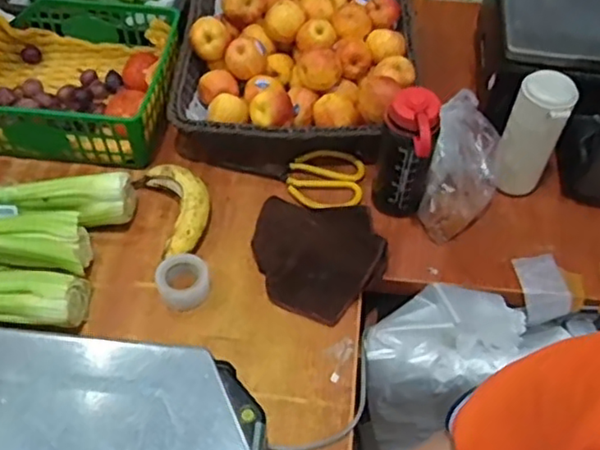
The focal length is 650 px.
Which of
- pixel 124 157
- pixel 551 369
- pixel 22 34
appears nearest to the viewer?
pixel 551 369

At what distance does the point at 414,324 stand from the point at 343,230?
139mm

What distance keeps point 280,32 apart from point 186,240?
0.357 meters

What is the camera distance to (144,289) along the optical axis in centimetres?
77.7

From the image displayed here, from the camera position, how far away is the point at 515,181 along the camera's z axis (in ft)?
2.789

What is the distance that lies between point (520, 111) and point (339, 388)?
0.386m

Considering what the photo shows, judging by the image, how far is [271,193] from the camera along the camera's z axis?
86.0 cm

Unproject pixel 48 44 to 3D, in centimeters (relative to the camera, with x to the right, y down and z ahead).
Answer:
(-39.0, -28.0, 101.2)

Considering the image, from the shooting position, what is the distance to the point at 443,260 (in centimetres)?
80.6

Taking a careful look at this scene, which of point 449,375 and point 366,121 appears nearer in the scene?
point 449,375

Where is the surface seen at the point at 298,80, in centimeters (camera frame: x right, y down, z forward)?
(-0.2, -20.1, 90.2)

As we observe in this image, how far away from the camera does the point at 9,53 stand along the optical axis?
996 millimetres

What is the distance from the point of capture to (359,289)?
75.0cm

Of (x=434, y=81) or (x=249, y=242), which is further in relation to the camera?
(x=434, y=81)

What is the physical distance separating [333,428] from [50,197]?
43.1 cm

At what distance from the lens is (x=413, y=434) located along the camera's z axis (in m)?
0.866

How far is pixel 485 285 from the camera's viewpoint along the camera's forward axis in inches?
31.24

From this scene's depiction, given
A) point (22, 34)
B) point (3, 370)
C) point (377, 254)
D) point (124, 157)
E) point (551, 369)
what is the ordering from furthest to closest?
point (22, 34), point (124, 157), point (377, 254), point (3, 370), point (551, 369)

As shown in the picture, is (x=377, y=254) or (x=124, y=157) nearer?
(x=377, y=254)

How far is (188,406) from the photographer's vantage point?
525mm

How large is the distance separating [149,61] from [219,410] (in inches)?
24.68

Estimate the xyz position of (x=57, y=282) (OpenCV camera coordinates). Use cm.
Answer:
(-26.5, 6.2, 70.9)

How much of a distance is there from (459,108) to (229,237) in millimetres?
325
